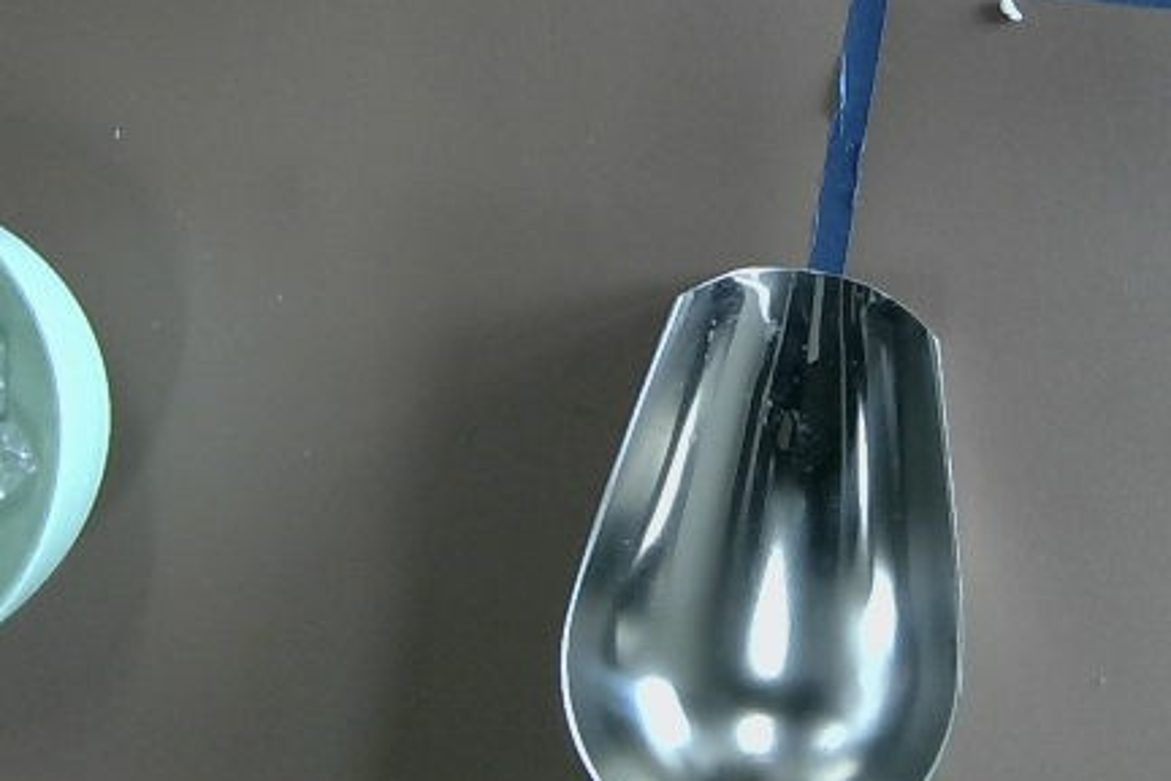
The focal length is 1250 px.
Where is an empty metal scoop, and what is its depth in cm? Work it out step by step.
Pixel: (765, 603)
Endpoints: (594, 519), (960, 627)
Size in pixels = √((960 - 594)² + (627 - 519)²) = 382 px
Physical size ≈ 9.8 cm
Distance from the camera = focal length × physical size / size in pixels = 1250 × 9.8 / 382 = 32.1 cm
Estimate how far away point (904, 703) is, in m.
0.315
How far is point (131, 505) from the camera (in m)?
0.370
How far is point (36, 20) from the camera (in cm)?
37.9
